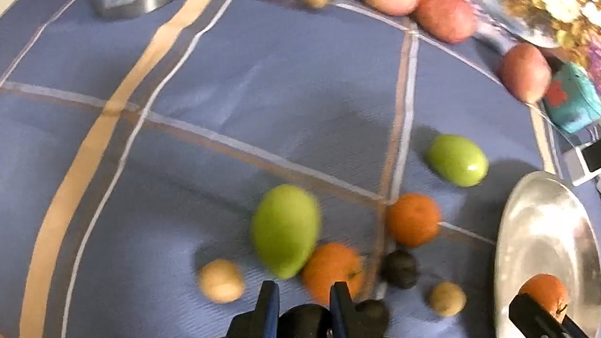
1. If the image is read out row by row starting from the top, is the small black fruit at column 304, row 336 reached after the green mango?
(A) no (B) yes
(B)
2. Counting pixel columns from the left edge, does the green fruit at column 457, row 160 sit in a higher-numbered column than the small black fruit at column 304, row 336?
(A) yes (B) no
(A)
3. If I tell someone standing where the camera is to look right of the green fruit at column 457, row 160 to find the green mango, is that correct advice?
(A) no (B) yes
(A)
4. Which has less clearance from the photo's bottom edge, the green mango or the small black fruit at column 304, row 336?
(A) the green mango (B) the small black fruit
(B)
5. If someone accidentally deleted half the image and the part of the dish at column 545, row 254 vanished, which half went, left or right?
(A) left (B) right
(B)
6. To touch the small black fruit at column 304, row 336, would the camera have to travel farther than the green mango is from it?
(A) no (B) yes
(A)
